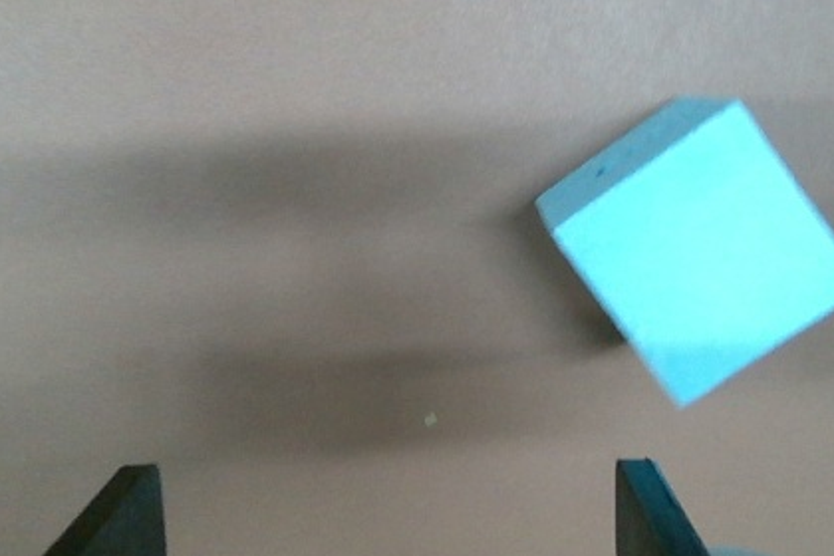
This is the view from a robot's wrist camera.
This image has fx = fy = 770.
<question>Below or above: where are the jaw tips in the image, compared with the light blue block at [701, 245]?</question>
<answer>In the image, the jaw tips are below the light blue block at [701, 245].</answer>
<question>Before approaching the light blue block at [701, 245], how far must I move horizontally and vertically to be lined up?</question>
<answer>I'd say 8.0 cm right and 4.1 cm up.</answer>
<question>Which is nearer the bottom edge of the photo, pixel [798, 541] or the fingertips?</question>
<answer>Pixel [798, 541] is nearer the bottom of the photo than the fingertips.</answer>
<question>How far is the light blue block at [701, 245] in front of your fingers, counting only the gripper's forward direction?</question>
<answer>4.3 cm or so.</answer>
